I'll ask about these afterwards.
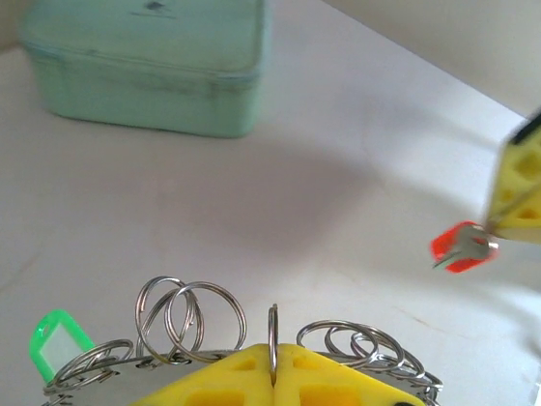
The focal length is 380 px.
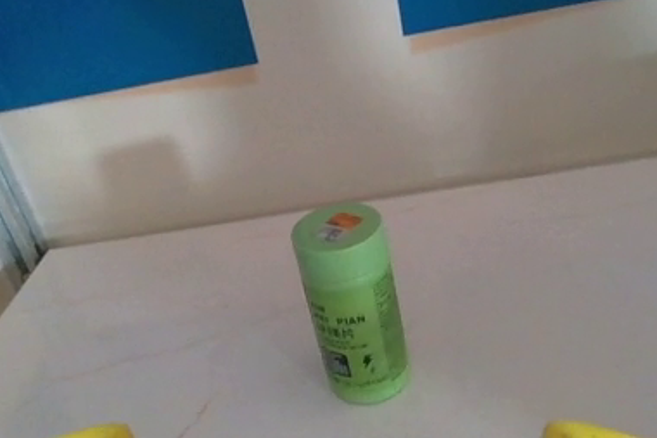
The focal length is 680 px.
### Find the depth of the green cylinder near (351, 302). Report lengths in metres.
0.353

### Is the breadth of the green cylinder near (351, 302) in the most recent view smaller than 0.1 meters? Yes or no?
Yes

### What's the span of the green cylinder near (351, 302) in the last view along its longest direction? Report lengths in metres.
0.115

